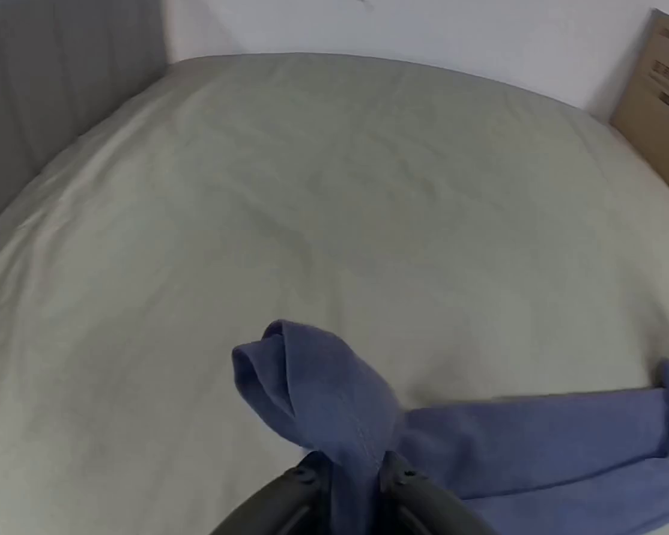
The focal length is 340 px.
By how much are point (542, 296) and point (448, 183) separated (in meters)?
0.201

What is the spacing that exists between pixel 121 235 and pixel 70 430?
22.7 centimetres

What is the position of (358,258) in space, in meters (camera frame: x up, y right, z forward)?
(0.009, 0.024, 0.338)

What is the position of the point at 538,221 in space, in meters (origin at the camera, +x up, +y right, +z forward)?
(0.069, 0.273, 0.408)

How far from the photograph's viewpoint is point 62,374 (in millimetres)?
235

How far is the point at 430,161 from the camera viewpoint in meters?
0.480

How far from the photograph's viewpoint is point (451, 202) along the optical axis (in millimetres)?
414

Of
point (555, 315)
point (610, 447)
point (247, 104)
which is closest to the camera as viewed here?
point (610, 447)

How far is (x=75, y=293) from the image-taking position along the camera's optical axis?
0.294 metres

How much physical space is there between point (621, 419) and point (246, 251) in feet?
1.303

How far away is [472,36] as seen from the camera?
0.840m

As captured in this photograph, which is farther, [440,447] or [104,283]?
[104,283]

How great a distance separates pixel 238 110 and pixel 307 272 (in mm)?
421

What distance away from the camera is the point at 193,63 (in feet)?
2.840

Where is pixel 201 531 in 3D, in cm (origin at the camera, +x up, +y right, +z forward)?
(-16.9, -9.2, 16.8)

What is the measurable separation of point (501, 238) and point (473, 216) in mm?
45

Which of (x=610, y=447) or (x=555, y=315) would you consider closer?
(x=610, y=447)

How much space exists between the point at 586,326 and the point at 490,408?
17.3 cm

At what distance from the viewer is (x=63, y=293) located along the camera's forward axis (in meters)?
0.294

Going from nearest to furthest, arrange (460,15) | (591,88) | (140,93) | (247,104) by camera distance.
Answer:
(247,104) < (140,93) < (460,15) < (591,88)

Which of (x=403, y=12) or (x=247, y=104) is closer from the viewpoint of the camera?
(x=247, y=104)

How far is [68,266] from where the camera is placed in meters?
0.320

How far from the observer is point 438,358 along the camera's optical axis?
0.875 ft
